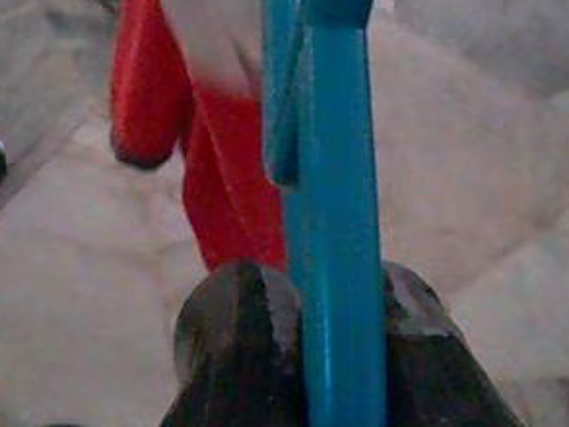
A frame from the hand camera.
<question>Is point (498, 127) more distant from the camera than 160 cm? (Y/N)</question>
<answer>N.</answer>
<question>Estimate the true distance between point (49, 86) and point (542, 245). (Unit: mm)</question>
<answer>503 mm.</answer>
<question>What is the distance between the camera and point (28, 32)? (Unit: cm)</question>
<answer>76.9 cm.</answer>
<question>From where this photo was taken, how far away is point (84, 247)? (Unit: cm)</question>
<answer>72.2 cm.</answer>
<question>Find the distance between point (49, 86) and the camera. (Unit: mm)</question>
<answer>757 mm.</answer>
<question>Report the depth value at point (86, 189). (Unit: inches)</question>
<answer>29.0 in.</answer>
